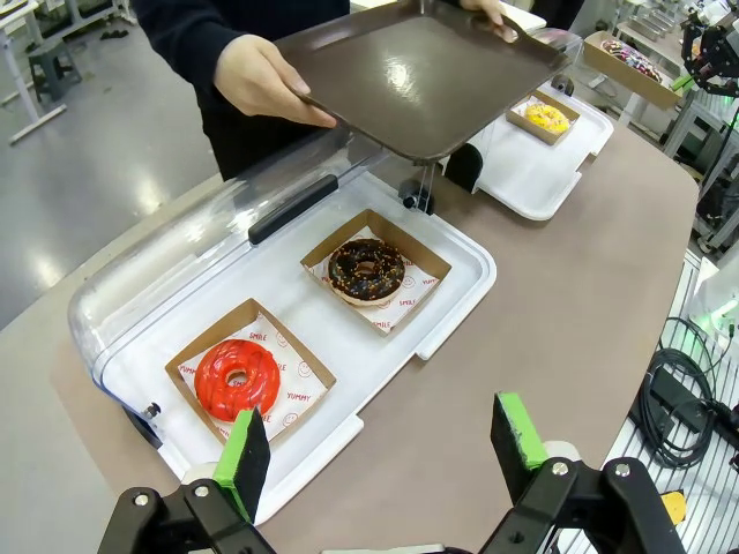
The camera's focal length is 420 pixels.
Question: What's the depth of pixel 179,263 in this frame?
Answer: 324 mm

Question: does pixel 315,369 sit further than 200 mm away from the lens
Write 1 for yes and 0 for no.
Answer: 1

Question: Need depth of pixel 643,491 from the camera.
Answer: 76 mm

